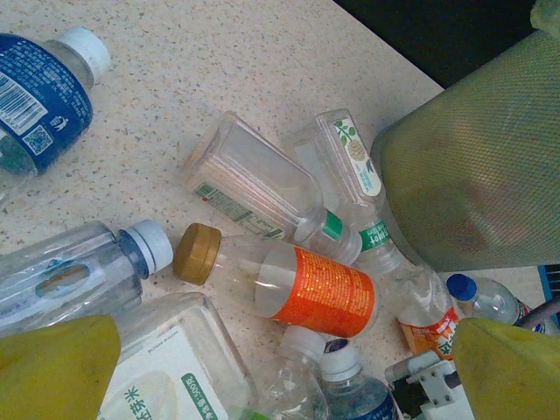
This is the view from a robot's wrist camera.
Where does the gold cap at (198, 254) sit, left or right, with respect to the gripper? Left
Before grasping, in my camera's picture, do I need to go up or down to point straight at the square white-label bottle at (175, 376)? Down
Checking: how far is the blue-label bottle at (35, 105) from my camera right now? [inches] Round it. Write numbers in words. Seven inches
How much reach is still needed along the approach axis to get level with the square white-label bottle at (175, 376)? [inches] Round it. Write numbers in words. Two inches
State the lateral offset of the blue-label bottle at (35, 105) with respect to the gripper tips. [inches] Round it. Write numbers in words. Left by five inches
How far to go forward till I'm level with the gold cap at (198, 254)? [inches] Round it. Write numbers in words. Four inches
